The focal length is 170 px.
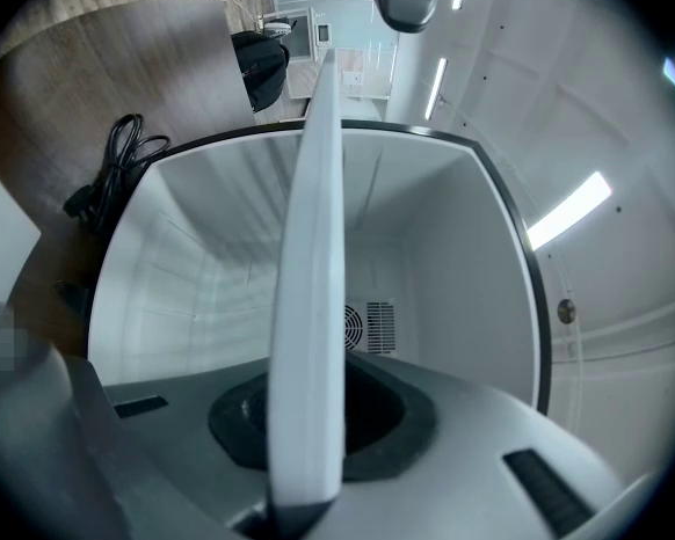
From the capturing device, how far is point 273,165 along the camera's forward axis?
161mm

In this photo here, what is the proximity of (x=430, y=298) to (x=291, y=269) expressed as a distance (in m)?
0.249

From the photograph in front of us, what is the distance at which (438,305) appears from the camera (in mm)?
231

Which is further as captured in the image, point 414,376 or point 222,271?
point 222,271

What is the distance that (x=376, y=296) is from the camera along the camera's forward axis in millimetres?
299

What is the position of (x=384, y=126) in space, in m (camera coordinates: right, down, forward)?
(0.050, -0.147, 0.148)

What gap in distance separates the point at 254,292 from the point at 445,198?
32.4 centimetres

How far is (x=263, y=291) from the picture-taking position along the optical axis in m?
0.288

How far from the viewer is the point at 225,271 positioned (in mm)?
281

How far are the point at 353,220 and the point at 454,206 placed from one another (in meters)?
0.146

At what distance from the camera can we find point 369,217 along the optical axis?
0.266m

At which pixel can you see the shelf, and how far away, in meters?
(313, 264), 0.068 meters

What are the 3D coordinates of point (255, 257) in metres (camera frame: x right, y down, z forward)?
(-0.147, -0.022, 0.295)

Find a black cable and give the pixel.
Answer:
(110,172)

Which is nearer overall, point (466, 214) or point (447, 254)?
point (466, 214)

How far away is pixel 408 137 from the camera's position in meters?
0.146

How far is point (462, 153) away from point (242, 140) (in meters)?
0.231

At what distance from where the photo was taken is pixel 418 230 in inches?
10.71
